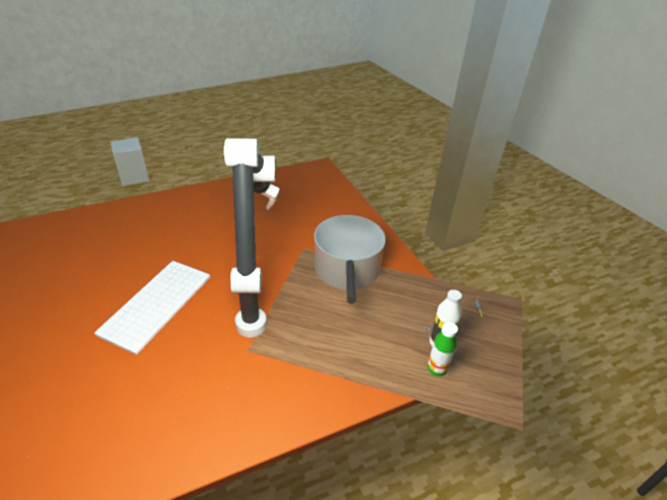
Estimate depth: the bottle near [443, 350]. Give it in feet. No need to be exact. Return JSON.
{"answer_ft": 3}
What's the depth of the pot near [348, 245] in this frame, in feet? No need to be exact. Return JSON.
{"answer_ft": 5}
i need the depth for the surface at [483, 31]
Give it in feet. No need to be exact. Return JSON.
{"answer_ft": 6}
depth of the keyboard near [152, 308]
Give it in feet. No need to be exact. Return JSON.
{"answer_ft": 4}
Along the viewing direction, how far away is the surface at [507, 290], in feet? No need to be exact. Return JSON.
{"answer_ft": 8}
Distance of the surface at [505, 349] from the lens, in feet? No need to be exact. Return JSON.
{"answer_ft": 4}
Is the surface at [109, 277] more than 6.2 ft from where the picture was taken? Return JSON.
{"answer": false}
